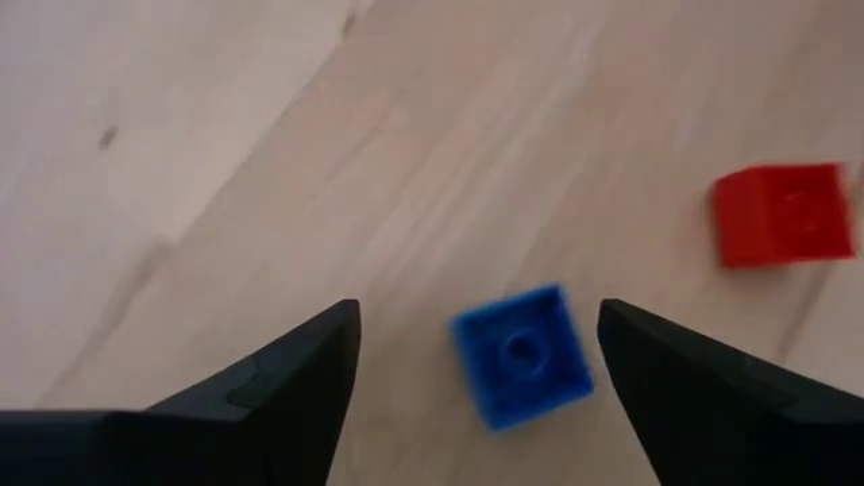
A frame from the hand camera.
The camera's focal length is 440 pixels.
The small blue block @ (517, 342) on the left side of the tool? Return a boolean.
False
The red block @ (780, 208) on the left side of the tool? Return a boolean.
False
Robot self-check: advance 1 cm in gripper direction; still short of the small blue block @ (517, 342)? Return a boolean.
True
